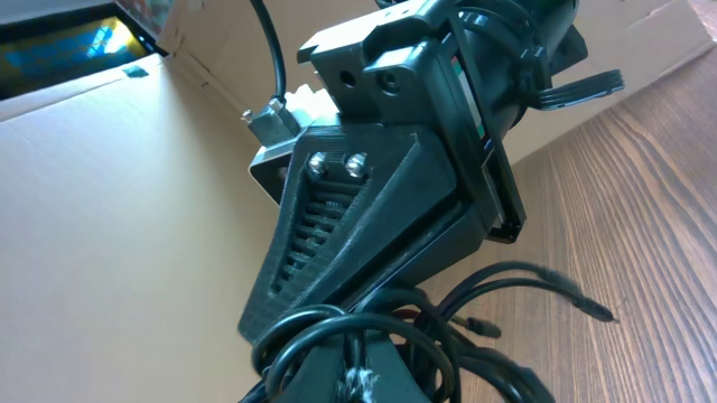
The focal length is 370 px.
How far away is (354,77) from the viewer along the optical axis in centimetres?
12.4

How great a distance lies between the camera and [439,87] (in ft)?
0.338

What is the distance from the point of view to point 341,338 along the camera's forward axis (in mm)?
76

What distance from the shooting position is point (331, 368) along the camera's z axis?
6.4 cm

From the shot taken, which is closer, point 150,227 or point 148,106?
point 150,227

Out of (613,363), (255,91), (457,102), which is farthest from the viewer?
(255,91)

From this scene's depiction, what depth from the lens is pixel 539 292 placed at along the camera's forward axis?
1.600 ft

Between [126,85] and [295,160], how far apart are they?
0.847m

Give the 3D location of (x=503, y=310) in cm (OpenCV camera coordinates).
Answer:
(20.6, 15.4, 51.5)

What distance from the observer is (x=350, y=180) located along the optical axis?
12.3 cm

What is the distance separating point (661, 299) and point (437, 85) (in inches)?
16.06

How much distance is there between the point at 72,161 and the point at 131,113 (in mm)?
171

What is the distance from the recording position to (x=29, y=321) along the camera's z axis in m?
0.500

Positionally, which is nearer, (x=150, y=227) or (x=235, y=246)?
(x=150, y=227)

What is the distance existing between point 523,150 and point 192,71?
0.820 m

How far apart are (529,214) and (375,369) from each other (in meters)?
0.642

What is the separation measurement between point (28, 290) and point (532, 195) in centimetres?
82.2

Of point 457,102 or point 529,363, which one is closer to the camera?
point 457,102

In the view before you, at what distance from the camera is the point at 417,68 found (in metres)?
0.098

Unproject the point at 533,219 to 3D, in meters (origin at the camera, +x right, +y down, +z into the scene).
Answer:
(0.296, 0.030, 0.612)

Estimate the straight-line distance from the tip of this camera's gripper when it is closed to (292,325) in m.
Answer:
0.017

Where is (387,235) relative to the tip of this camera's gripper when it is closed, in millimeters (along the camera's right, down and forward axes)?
(9, -24, 15)

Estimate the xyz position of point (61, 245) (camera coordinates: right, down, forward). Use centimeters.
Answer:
(-47.2, 6.8, 56.8)

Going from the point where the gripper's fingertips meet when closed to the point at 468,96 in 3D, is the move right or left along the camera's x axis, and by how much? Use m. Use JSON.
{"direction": "right", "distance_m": 0.036}

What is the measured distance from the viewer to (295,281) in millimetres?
110

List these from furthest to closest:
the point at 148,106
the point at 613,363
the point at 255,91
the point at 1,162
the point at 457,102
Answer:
1. the point at 255,91
2. the point at 148,106
3. the point at 1,162
4. the point at 613,363
5. the point at 457,102

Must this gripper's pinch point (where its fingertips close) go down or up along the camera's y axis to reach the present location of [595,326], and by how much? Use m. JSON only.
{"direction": "down", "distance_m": 0.103}
